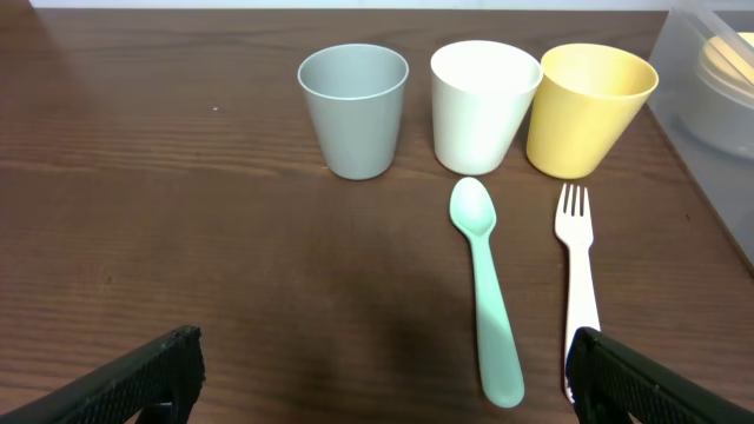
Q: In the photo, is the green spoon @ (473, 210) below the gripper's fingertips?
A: No.
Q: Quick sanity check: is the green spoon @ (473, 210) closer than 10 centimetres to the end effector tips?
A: No.
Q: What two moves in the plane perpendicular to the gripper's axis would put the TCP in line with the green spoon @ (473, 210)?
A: 6.9 centimetres right and 5.0 centimetres down.
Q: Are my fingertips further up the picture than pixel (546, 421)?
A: Yes.
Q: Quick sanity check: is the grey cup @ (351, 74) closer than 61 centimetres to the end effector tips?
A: Yes.
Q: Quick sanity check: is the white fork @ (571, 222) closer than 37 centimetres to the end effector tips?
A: Yes.
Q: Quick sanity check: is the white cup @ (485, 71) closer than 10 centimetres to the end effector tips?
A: No.
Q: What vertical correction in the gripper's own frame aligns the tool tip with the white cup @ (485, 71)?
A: 4.0 centimetres up.
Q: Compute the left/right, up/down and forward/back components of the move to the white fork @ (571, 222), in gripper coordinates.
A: 14.1 centimetres right, 5.6 centimetres down and 17.6 centimetres forward.
